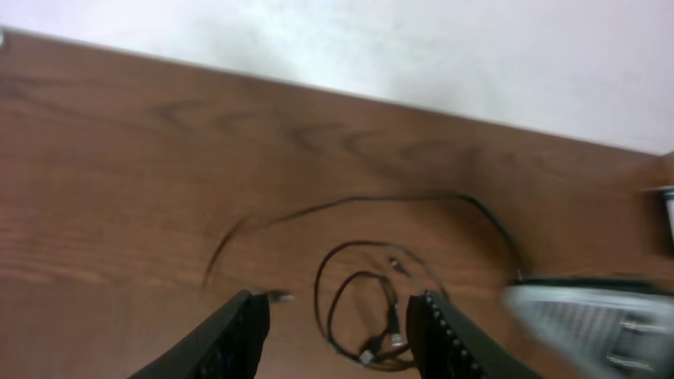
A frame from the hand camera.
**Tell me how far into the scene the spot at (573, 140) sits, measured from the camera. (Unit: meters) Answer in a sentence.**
From the viewpoint of this photo, the spot at (573, 140) is 0.754 metres away.

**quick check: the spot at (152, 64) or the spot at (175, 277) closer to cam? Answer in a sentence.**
Between the spot at (152, 64) and the spot at (175, 277), the lens is nearest to the spot at (175, 277).

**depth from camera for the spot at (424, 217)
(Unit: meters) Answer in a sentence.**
In camera coordinates, the spot at (424, 217) has a depth of 0.565 metres.

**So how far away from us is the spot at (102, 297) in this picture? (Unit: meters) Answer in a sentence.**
The distance between the camera and the spot at (102, 297) comes out to 0.397 metres.

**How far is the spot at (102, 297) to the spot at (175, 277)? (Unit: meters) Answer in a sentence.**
The actual distance between the spot at (102, 297) and the spot at (175, 277) is close to 0.079 metres.

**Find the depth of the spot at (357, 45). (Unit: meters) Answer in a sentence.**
The z-distance from the camera to the spot at (357, 45) is 0.525 metres.

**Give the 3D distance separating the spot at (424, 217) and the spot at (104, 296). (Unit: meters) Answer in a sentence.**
The spot at (104, 296) lies at a distance from the spot at (424, 217) of about 0.456 metres.

